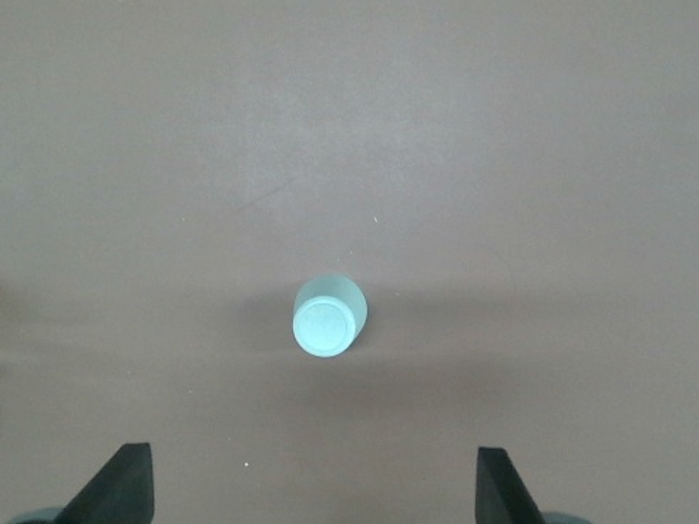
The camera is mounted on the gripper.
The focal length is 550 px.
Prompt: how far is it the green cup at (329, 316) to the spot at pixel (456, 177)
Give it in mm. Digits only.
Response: 197

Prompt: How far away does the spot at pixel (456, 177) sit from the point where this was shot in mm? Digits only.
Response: 560

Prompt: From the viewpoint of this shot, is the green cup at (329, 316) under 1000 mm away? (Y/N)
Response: Y

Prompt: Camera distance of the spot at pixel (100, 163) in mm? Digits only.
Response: 571

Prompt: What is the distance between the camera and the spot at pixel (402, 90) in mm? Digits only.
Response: 553

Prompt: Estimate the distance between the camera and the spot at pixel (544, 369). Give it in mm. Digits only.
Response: 578

